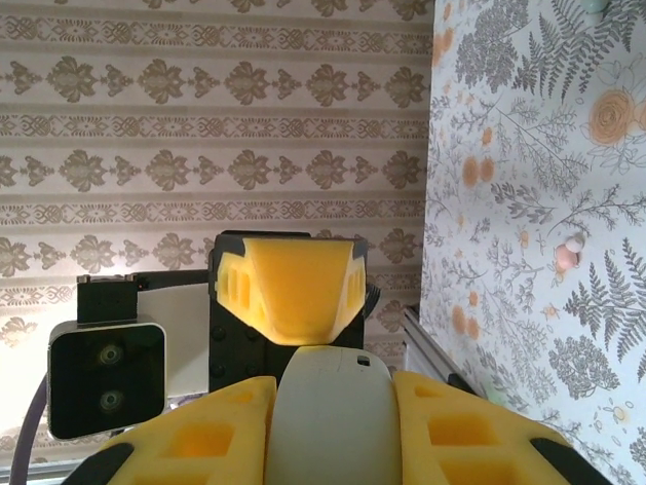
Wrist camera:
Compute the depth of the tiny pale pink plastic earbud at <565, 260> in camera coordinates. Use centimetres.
~33.8 cm.
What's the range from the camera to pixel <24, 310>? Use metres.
~0.691 m.
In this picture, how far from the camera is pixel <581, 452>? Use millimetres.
~337 mm.
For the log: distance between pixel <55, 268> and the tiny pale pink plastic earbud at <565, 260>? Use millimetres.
~749 mm.
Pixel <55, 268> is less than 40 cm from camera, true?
No.
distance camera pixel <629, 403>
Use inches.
~11.4 in.
